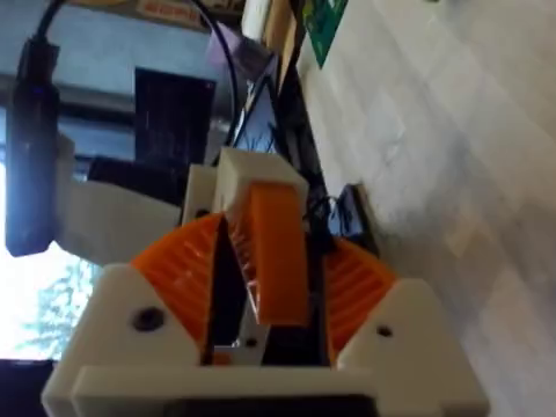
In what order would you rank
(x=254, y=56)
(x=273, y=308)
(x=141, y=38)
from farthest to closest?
(x=141, y=38) > (x=254, y=56) > (x=273, y=308)

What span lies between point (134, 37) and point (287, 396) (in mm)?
3165

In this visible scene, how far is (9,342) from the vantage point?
3.965 metres

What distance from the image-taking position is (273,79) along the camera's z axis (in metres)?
0.837

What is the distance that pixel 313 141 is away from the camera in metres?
0.679

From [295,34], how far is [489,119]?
1080 millimetres

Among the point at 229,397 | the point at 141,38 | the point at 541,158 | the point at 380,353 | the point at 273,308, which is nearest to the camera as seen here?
the point at 229,397

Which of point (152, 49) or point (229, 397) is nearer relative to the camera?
point (229, 397)

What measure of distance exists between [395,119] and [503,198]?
0.172 m

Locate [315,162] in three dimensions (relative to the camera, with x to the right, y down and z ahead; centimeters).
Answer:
(5.7, -7.0, 65.2)

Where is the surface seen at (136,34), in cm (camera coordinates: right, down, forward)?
(-96.9, -119.1, 283.5)

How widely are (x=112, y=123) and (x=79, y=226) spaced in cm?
317.9

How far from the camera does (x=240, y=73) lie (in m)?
1.480

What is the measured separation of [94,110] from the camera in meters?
3.135

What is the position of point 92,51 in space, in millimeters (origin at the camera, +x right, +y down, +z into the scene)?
(-1296, -1095, 2885)

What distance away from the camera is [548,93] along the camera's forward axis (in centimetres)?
25.0

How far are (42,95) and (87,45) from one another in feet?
9.938

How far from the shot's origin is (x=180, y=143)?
185.3cm

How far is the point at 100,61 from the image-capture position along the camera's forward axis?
9.691 feet

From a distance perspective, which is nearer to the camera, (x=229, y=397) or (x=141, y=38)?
(x=229, y=397)

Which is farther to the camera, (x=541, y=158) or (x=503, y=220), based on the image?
(x=503, y=220)

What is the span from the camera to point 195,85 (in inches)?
69.82

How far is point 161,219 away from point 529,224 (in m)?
0.223
